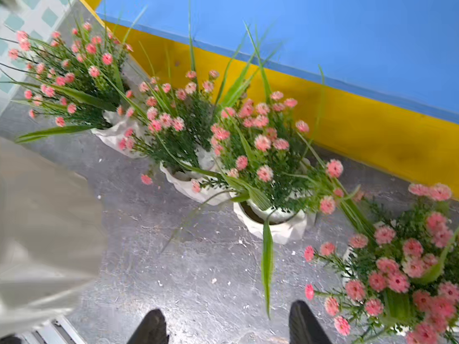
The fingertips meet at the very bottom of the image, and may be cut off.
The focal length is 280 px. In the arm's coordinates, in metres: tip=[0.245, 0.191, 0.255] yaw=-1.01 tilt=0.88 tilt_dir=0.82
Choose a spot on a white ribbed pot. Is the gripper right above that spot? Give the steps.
White ribbed pot: pixel (290, 224)
Where the gripper would land: (268, 312)
Offset right in the image: about 0.015 m
Offset up in the image: about 0.066 m
Image right, in the arm's axes = (cos(yaw), sin(yaw)) = (cos(-1.01), sin(-1.01)) = (0.532, -0.847)
Image up, in the arm's axes = (-sin(yaw), cos(yaw)) = (0.847, 0.532)
Move = offset right * image right + offset up * image up = 0.015 * (0.532, -0.847) + 0.066 * (0.847, 0.532) = (0.064, 0.022) m
Goal = tip + move = (0.245, 0.191) + (0.064, 0.022) = (0.309, 0.213) m
Distance to move = sqrt(0.064^2 + 0.022^2) = 0.068 m
Lined up (within 0.02 m)? 0.068 >= 0.02, so no
